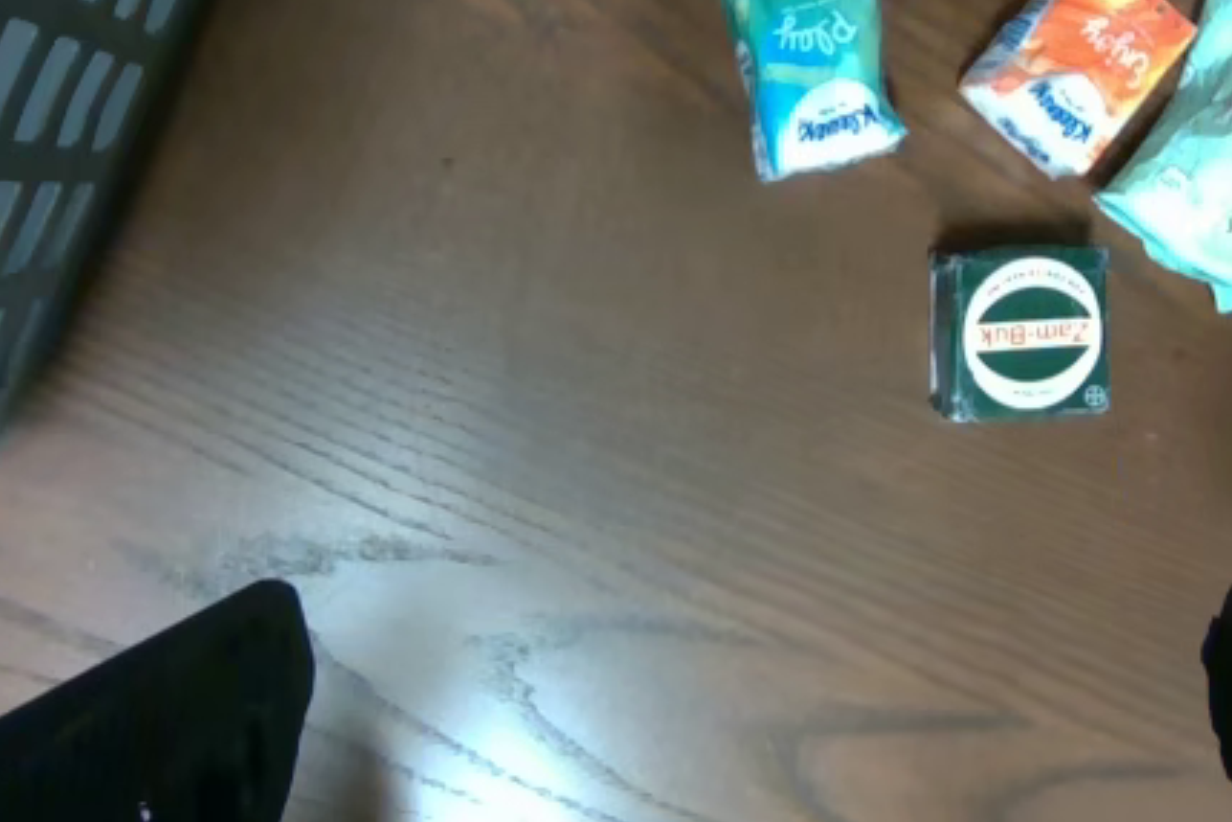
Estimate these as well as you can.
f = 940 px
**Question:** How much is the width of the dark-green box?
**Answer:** 2.5in

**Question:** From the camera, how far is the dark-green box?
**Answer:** 13.4in

